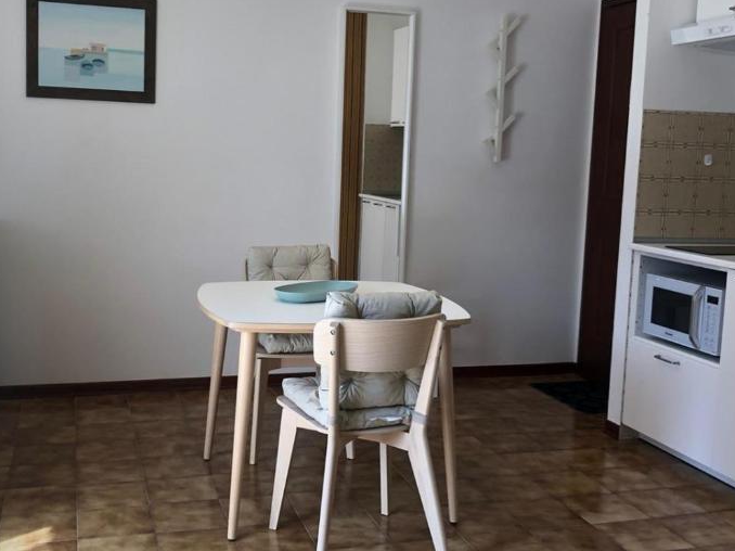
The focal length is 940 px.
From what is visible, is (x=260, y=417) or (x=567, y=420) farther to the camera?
(x=567, y=420)

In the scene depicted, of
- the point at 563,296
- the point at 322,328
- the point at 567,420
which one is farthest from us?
the point at 563,296

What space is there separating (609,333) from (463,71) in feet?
5.34

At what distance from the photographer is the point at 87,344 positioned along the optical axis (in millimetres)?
4595

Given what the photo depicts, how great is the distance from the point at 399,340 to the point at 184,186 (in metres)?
2.28

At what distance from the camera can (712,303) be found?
3707 millimetres

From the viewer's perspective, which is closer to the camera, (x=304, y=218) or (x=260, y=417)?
(x=260, y=417)

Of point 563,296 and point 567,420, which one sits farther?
point 563,296

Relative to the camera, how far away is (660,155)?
4.14 m

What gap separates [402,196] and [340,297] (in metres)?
2.37

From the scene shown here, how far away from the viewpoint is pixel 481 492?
3.55 m

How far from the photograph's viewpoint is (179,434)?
407cm

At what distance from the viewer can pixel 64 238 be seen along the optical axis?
176 inches

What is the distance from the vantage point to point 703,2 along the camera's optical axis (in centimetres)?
403

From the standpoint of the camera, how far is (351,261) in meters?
4.95

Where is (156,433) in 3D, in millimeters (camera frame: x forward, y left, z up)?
(4078, 922, -689)

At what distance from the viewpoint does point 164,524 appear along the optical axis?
314 centimetres

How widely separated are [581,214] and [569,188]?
17cm

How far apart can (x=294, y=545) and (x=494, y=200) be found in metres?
2.69

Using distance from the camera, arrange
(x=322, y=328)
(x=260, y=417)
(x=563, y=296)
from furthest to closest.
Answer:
(x=563, y=296)
(x=260, y=417)
(x=322, y=328)

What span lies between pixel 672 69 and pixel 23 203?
301cm

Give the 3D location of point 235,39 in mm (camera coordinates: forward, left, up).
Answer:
(4613, 651, 1164)

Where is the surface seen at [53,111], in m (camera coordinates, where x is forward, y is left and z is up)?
(4.39, 1.48, 0.78)
